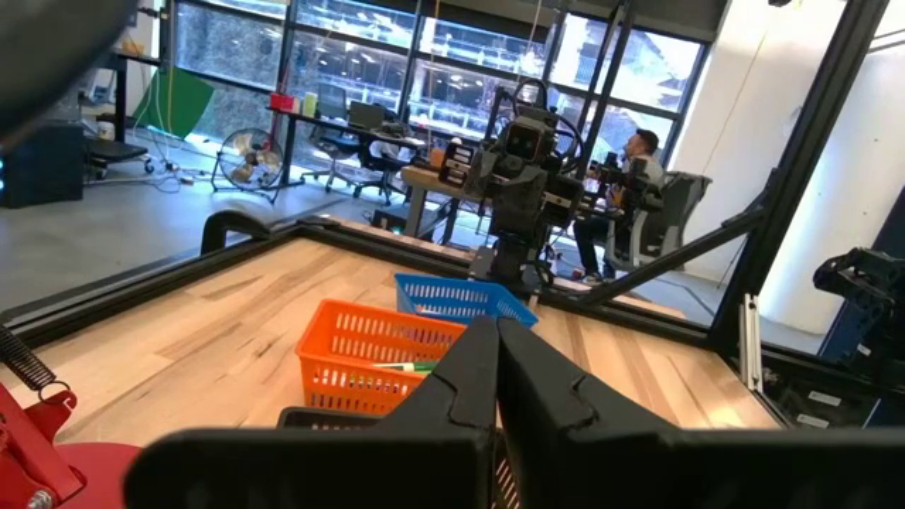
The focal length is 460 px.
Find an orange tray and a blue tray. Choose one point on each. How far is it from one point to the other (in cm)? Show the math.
Orange tray: at (357, 337), depth ≈ 45.9 cm
Blue tray: at (447, 299), depth ≈ 60.0 cm
Offset across the image ≈ 9.2 cm
Depth offset = 60.0 - 45.9 = 14.1 cm
Distance = √(offset across the image² + depth offset²) = √(9.2² + 14.1²) = 16.8 cm
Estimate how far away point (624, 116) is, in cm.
377.6
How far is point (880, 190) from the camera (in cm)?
315.2
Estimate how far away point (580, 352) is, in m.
0.615
